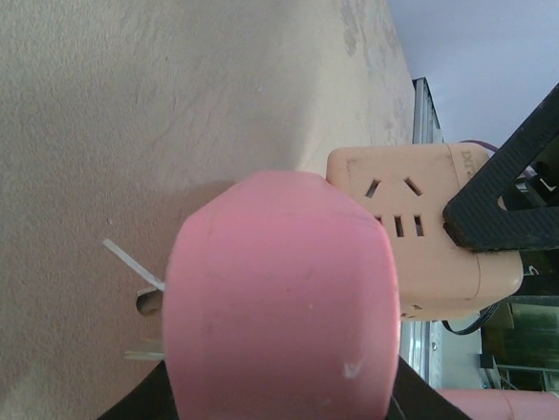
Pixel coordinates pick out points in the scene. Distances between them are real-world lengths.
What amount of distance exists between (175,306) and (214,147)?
0.371 feet

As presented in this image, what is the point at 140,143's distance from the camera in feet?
0.42

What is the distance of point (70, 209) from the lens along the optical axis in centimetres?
10.5

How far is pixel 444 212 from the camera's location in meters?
0.12

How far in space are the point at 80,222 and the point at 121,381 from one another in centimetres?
4.9

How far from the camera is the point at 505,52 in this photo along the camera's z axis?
23.40 inches

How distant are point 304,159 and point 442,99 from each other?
22.71 inches

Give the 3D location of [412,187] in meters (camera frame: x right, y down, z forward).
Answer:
(0.046, -0.008, 0.129)

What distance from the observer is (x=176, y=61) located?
0.488ft

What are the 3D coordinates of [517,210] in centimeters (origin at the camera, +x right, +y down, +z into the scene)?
(7.8, 0.0, 12.2)

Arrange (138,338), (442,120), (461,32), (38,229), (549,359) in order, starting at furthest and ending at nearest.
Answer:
(549,359)
(442,120)
(461,32)
(138,338)
(38,229)

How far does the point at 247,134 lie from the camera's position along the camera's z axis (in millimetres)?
185

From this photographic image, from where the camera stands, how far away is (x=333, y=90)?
289 millimetres

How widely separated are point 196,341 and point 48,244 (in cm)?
6.5

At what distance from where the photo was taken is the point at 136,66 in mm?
131

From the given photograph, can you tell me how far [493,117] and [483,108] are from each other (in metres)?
0.03

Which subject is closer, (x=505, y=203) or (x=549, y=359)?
(x=505, y=203)

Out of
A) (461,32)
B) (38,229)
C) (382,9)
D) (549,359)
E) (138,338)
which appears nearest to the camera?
(38,229)

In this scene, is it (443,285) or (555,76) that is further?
(555,76)

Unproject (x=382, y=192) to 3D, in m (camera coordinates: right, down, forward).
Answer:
(0.035, -0.006, 0.129)

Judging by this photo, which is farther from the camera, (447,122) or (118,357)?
(447,122)

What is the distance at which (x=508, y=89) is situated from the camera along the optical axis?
0.65 m

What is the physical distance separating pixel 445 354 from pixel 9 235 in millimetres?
550
